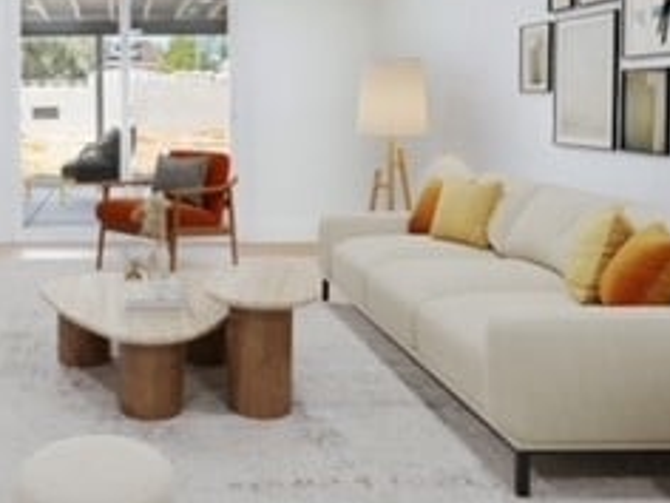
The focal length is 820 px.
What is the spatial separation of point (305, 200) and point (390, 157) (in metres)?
1.49

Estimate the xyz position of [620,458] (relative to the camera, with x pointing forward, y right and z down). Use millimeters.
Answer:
(3359, 926, 680)

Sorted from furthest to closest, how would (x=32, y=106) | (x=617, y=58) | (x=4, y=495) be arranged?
1. (x=32, y=106)
2. (x=617, y=58)
3. (x=4, y=495)

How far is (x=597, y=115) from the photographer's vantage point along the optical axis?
14.8ft

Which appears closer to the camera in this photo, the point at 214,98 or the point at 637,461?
the point at 637,461

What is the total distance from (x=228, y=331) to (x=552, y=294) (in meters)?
1.35

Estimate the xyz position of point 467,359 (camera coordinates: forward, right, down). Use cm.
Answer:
(324, 43, 36)

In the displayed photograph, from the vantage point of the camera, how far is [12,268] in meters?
5.95

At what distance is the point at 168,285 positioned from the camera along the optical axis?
361cm

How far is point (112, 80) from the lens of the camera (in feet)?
23.3

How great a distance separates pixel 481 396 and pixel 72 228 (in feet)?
16.8

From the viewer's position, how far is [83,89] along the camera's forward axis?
709 centimetres

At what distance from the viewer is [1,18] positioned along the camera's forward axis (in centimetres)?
665

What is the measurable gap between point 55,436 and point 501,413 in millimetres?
1556

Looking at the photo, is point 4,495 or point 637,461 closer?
point 4,495

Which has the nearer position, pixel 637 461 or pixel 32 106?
pixel 637 461

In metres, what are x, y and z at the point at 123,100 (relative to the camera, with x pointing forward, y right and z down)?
(7.13, -1.89, -1.34)

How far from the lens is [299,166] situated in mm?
7674

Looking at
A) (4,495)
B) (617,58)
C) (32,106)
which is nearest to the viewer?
(4,495)

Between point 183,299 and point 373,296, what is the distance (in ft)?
3.60

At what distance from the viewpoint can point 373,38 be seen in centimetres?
764

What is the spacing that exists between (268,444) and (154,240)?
102cm

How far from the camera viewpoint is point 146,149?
726 centimetres
